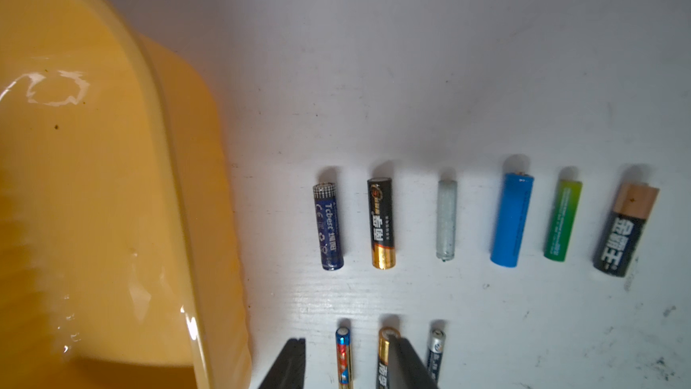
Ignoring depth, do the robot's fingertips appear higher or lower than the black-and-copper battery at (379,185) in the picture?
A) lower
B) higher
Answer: A
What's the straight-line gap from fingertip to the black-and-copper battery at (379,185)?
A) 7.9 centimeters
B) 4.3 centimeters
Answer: A
